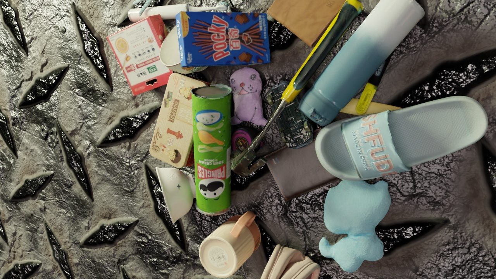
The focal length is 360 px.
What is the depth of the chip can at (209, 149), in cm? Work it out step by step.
Edge pixels: (211, 85), (211, 215)
Actual size across the view ≈ 23.6 cm
Apparent size = 215 − 85 = 130 px
Depth = focal length × actual size / apparent size = 360 × 23.6 / 130 = 65.4 cm
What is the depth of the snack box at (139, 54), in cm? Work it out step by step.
Edge pixels: (132, 24), (161, 85)
Actual size across the view ≈ 13.7 cm
Apparent size = √((161 − 132)² + (85 − 24)²) = 68 px
Depth = focal length × actual size / apparent size = 360 × 13.7 / 68 = 72.5 cm
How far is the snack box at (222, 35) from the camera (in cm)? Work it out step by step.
Edge pixels: (178, 40), (268, 36)
Actual size across the view ≈ 15.2 cm
Apparent size = √((268 − 178)² + (40 − 36)²) = 90 px
Depth = focal length × actual size / apparent size = 360 × 15.2 / 90 = 60.8 cm
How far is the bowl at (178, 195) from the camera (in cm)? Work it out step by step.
Edge pixels: (156, 167), (173, 223)
Actual size across the view ≈ 11.9 cm
Apparent size = √((173 − 156)² + (223 − 167)²) = 59 px
Depth = focal length × actual size / apparent size = 360 × 11.9 / 59 = 72.6 cm
